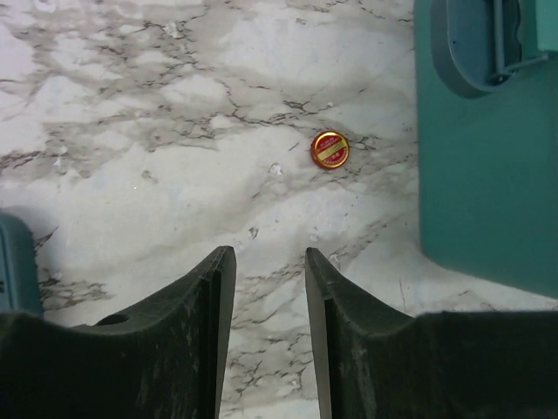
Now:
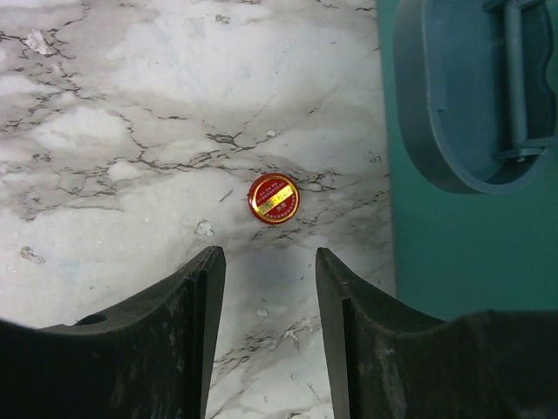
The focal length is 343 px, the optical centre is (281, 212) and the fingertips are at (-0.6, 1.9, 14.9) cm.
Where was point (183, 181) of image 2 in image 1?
[263, 133]
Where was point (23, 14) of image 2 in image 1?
[165, 10]
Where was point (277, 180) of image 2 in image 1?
[334, 136]
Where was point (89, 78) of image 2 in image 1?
[204, 56]
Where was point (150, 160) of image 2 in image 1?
[241, 116]
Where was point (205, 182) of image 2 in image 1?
[279, 135]
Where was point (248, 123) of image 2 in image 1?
[314, 95]
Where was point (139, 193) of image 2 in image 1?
[231, 139]
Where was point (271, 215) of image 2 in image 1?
[327, 161]
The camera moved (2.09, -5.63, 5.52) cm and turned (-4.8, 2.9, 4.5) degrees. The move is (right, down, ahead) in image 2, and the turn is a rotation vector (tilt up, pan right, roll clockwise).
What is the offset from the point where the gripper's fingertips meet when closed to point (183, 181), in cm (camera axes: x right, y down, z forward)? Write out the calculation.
Match in image 1: (263, 133)
Lens distortion: small
With the camera's turn undone = (263, 133) rotated by (4.8, -2.9, -4.5) degrees = (237, 104)
Shift in y = 104 − 181 = -77 px
Pixels from centre = 104 − 212 = -108 px
Depth = (focal length × move down − pixels from centre × move ahead) ÷ shift = (343 × (-5.63) − (-108) × 5.52) ÷ (-77) = (-1931.09 − (-596.16)) ÷ (-77) = -1334.93 ÷ (-77) = 17.3 cm
Right of the camera = (x − centre x) × depth ÷ focal length = (183 − 281) × 17.3 ÷ 343 = -4.9 cm
Down from the camera = (y − centre y) × depth ÷ focal length = (181 − 212) × 17.3 ÷ 343 = -1.6 cm
Offset = (right, down, depth) − fingertips = (-4.9, -1.6, 17.3) − (-0.6, 1.9, 14.9) = (-4.3, -3.5, 2.4) cm
Between the fingers? no
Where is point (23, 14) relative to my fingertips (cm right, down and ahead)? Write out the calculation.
Match in image 1: (165, 10)
Lens distortion: small
With the camera's turn undone = (165, 10) rotated by (4.8, -2.9, -4.5) degrees = (120, -24)
Shift in x = 120 − 23 = 97 px
Pixels from centre = 120 − 281 = -161 px
Depth = (focal length × move right − pixels from centre × move ahead) ÷ shift = (343 × 2.09 − (-161) × 5.52) ÷ 97 = (716.87 − (-888.72)) ÷ 97 = 1605.59 ÷ 97 = 16.6 cm
Right of the camera ≈ -12.6 cm
Down from the camera ≈ -9.7 cm
Offset = (right, down, depth) − fingertips = (-12.6, -9.7, 16.6) − (-0.6, 1.9, 14.9) = (-12.0, -11.6, 1.7) cm
Between the fingers? no
